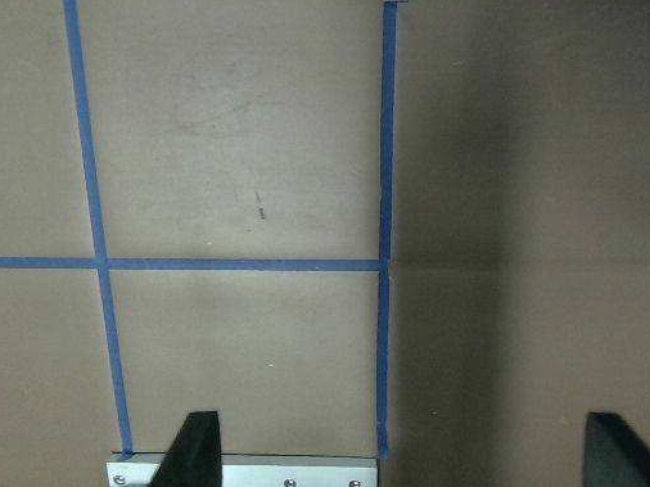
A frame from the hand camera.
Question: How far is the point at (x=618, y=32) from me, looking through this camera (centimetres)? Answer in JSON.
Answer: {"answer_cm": 43.2}

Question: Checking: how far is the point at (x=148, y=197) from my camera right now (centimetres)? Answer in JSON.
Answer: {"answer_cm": 49.1}

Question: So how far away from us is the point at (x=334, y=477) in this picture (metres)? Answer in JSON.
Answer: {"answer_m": 0.554}

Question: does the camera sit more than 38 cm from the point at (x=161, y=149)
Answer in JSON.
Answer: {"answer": true}

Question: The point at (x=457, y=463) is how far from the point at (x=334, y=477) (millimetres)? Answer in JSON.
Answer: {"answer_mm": 115}

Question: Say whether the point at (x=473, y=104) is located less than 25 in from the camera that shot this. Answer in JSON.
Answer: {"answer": true}

